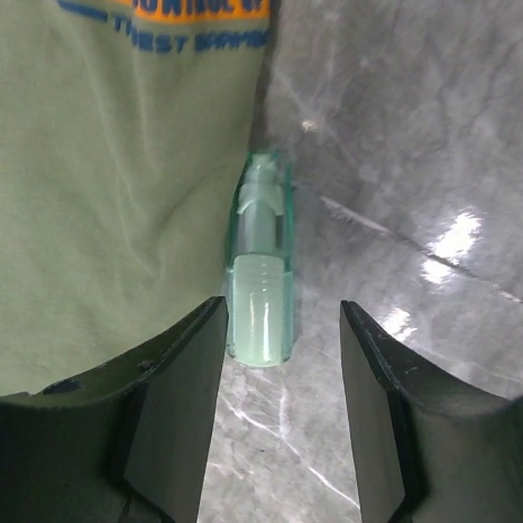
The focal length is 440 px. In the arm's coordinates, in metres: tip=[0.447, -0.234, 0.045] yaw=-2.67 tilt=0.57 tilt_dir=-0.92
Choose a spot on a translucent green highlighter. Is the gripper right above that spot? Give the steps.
Translucent green highlighter: pixel (260, 275)
Spot straight below the gripper: (288, 295)
Gap right in the picture ~ -0.009 m
Gap up in the picture ~ 0.008 m
Picture right, in the arm's axes = (cos(yaw), sin(yaw)) = (cos(-2.67), sin(-2.67)) = (-0.891, -0.454)
Picture up, in the arm's axes = (-sin(yaw), cos(yaw)) = (0.454, -0.891)
Move = gap right * picture right + gap up * picture up = -0.009 * (-0.891, -0.454) + 0.008 * (0.454, -0.891) = (0.012, -0.003) m
New position = tip + move = (0.447, -0.234) + (0.012, -0.003) = (0.459, -0.237) m
Distance to move = sqrt(0.012**2 + (-0.003)**2) = 0.012 m
Lined up (within 0.02 m)? 0.012 < 0.02, so yes
